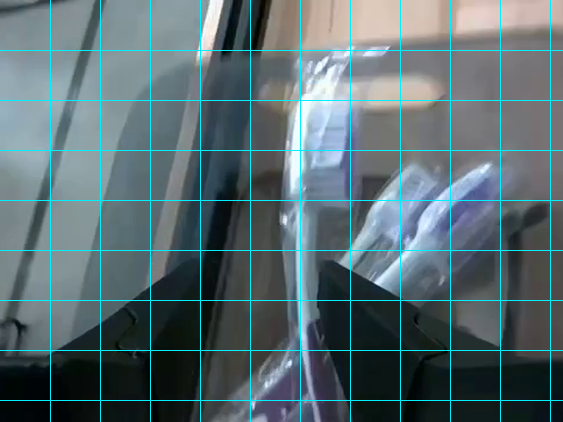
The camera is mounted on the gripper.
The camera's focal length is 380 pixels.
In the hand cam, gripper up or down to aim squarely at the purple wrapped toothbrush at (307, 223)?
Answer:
up
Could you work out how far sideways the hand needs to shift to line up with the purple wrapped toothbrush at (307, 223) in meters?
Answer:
right: 0.012
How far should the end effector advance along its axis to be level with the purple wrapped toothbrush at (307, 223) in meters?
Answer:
0.008
